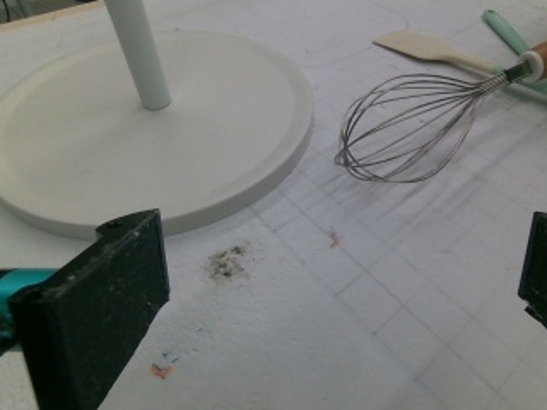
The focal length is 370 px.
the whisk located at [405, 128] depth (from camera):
0.245 m
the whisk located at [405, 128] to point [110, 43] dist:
0.240 m
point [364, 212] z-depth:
0.200 m
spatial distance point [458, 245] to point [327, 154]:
0.094 m
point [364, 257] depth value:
0.182 m
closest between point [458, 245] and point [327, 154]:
point [458, 245]
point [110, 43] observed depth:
0.306 m
